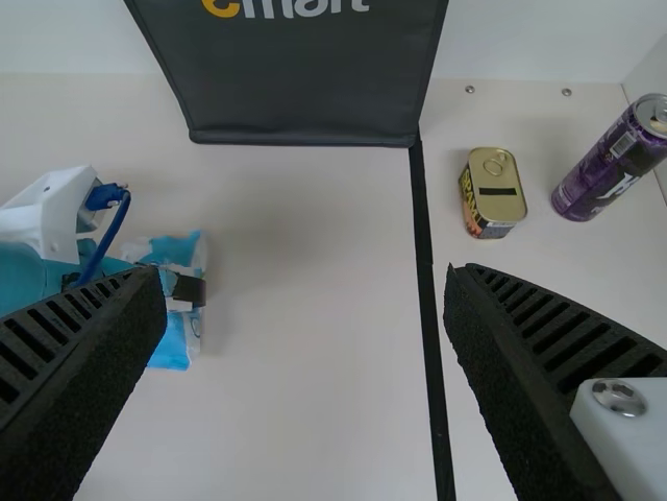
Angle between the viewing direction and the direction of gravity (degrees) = 25 deg
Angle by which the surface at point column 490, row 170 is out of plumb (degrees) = 88 deg
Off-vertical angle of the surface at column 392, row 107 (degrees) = 0 deg
